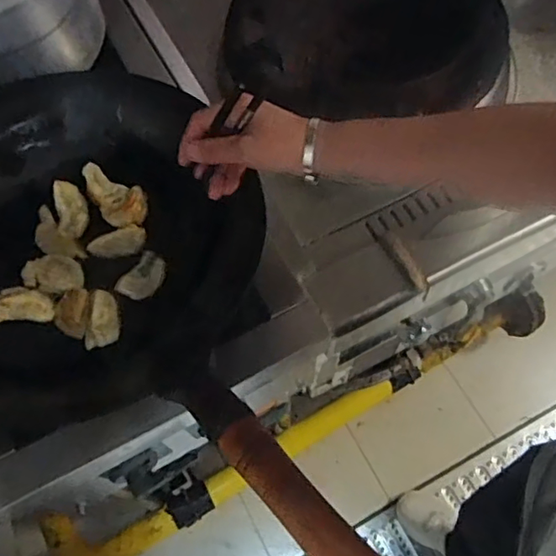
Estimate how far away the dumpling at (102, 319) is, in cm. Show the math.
Edge pixels: (107, 291), (99, 348)
Actual size ≈ 6.3 cm
Size in pixels = √((107 - 99)² + (348 - 291)²) = 58 px
Focal length ≈ 560 px
Distance = focal length × actual size / size in pixels = 560 × 6.3 / 58 = 60.8 cm
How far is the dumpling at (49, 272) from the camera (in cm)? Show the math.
Edge pixels: (20, 275), (84, 275)
Actual size ≈ 7.3 cm
Size in pixels = 84 - 20 = 64 px
Distance = focal length × actual size / size in pixels = 560 × 7.3 / 64 = 63.9 cm
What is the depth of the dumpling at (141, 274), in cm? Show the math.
Edge pixels: (162, 258), (126, 296)
Actual size ≈ 5.9 cm
Size in pixels = √((162 - 126)² + (296 - 258)²) = 52 px
Distance = focal length × actual size / size in pixels = 560 × 5.9 / 52 = 63.5 cm
